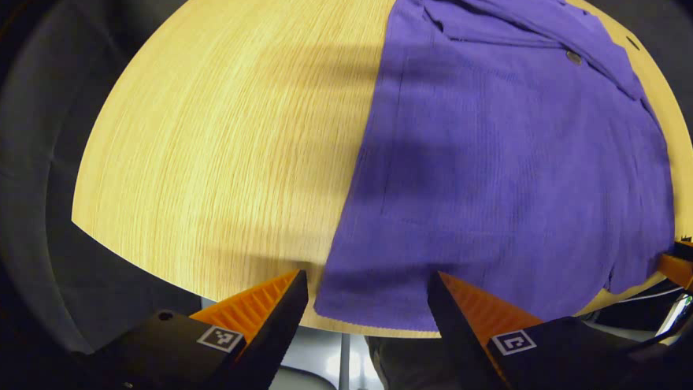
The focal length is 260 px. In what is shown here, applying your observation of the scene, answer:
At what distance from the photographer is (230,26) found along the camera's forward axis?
0.687 ft

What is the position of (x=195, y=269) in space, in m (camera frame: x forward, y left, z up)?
(0.165, 0.119, -0.067)

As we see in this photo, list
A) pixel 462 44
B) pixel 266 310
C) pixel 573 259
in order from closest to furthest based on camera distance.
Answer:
1. pixel 266 310
2. pixel 573 259
3. pixel 462 44

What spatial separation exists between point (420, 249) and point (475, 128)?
0.352ft

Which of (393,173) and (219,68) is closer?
(393,173)

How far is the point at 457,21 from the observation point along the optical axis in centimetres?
17.9

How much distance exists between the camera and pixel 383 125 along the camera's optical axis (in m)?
0.170

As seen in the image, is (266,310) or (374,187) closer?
(266,310)

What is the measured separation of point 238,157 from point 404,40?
0.181m

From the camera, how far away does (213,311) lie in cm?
9.7

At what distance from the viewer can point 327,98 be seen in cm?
18.1

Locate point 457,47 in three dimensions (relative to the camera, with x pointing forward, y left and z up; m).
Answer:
(0.175, -0.098, 0.151)

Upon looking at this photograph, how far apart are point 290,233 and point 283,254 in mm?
18

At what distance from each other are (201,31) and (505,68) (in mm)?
353

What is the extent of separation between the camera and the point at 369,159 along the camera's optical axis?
0.548ft

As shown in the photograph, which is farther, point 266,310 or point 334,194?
point 334,194

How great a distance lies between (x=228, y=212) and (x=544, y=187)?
23.9cm

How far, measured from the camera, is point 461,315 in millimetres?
97

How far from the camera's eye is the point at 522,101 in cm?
16.1

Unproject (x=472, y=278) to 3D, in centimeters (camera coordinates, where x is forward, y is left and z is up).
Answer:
(14.6, -8.3, -6.5)

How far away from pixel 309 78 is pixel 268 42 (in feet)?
0.262

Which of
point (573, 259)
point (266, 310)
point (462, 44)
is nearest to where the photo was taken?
point (266, 310)

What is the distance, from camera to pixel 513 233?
14.7cm
